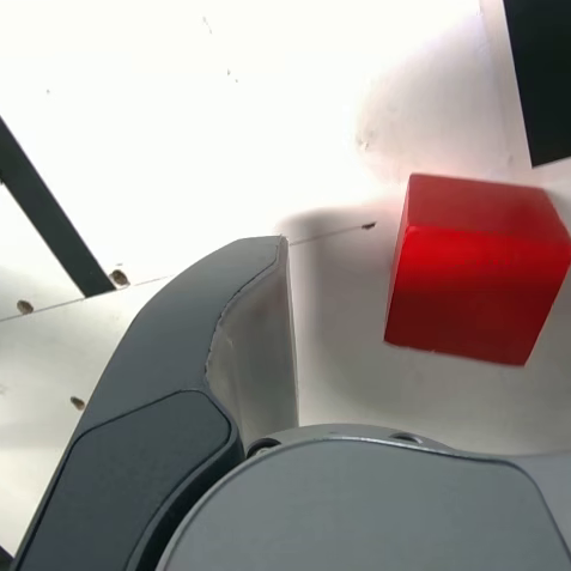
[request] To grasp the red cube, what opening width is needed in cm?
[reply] That'd be about 4.0 centimetres.
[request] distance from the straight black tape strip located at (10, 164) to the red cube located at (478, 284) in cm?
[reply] That's roughly 18.0 centimetres.
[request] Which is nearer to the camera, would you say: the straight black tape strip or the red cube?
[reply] That's the red cube.
